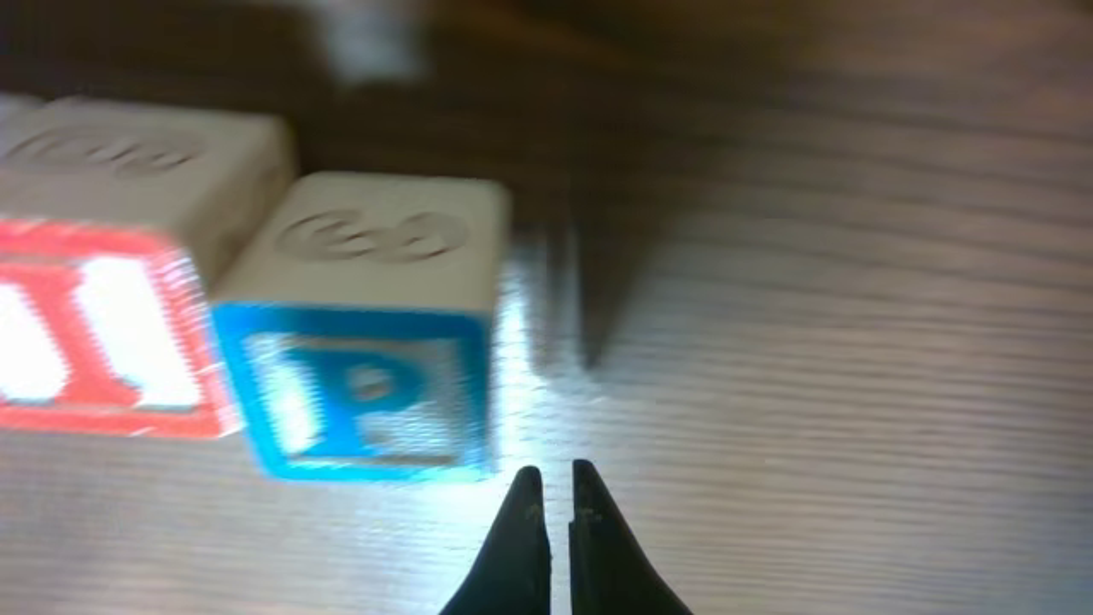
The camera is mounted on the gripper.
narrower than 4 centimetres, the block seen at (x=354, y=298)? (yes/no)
Yes

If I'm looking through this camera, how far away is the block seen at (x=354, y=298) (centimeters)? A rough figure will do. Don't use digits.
Six centimetres

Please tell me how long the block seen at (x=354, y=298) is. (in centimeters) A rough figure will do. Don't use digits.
Four centimetres

